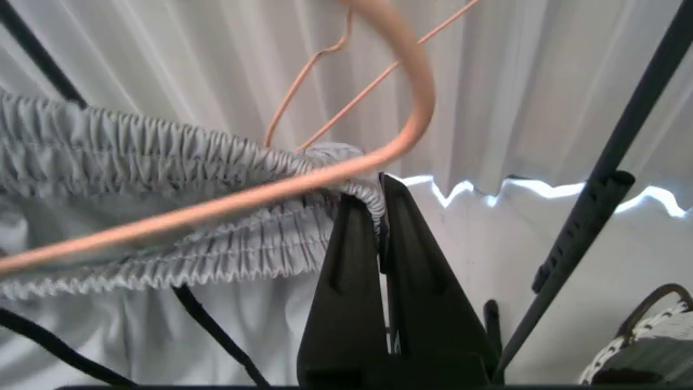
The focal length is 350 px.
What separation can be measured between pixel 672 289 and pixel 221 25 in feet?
4.104

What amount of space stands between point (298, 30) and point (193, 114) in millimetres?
602

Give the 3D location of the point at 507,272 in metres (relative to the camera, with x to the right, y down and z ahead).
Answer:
(0.512, 0.245, 1.072)

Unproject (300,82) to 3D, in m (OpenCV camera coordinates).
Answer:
(-0.138, -0.366, 1.152)

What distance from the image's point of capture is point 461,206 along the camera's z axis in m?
1.264

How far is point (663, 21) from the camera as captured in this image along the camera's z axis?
797 millimetres

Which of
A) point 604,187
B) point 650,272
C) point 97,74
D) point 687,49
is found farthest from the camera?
point 97,74

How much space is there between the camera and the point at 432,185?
134.9 centimetres

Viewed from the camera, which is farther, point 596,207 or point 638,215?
point 638,215

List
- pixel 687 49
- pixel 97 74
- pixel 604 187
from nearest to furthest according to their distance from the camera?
1. pixel 687 49
2. pixel 604 187
3. pixel 97 74

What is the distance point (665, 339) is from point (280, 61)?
1.174 m

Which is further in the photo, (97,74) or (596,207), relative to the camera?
(97,74)

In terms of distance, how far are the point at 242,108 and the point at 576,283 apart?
1264 mm

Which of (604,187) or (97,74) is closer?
(604,187)

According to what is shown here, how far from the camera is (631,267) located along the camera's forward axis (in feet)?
3.387

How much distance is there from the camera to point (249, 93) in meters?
1.276

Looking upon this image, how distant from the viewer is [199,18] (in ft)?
3.544

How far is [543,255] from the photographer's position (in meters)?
1.091

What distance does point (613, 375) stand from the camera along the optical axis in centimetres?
73.8

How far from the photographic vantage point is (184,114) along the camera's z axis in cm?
139.9

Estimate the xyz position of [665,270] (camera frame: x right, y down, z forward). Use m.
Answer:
(0.957, 0.228, 1.010)

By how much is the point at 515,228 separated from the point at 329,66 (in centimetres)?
81.6

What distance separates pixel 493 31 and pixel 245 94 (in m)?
0.846
